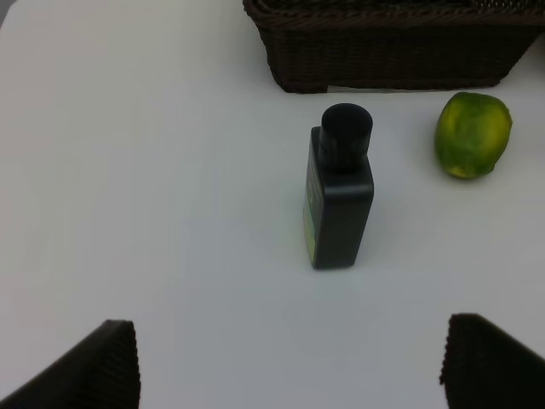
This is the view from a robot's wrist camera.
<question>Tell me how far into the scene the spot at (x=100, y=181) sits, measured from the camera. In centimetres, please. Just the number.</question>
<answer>46.1</answer>
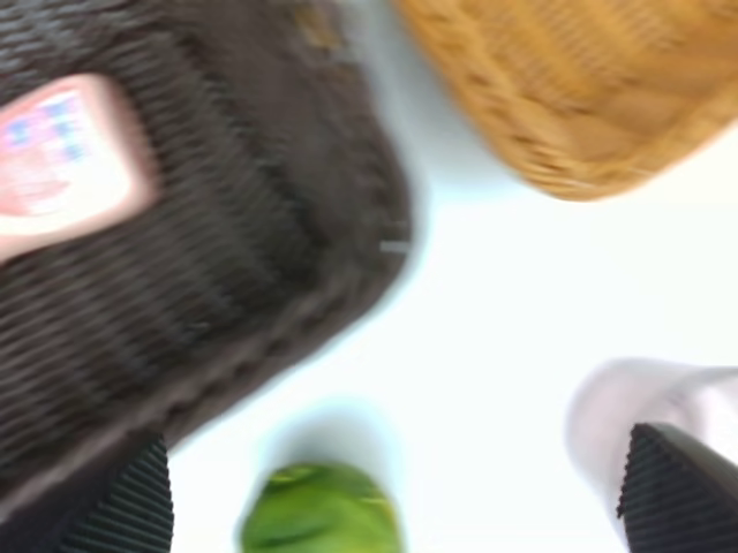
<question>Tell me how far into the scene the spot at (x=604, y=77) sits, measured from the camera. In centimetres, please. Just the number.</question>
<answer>26.9</answer>
